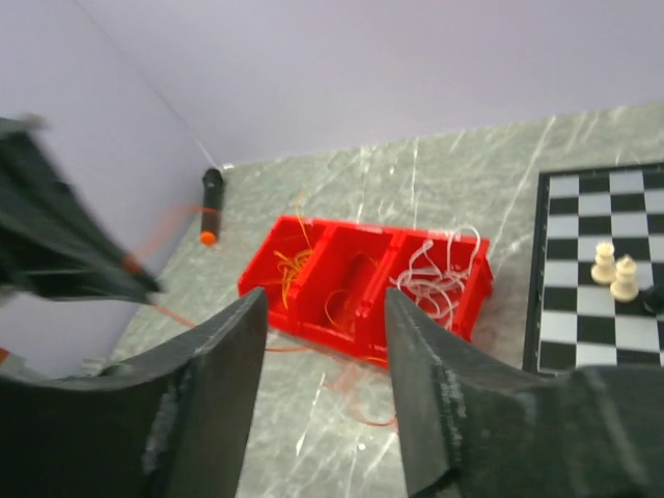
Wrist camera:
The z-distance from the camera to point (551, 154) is 63.5 centimeters.
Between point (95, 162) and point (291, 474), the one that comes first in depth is point (291, 474).
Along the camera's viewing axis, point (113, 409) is 5.0 centimeters out.
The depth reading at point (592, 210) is 52.3 centimeters.
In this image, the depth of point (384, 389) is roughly 52.1 centimeters.
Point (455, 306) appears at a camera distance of 52.5 centimeters.
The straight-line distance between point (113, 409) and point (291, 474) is 53.1 centimeters.
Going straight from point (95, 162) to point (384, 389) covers 74.7 centimeters.
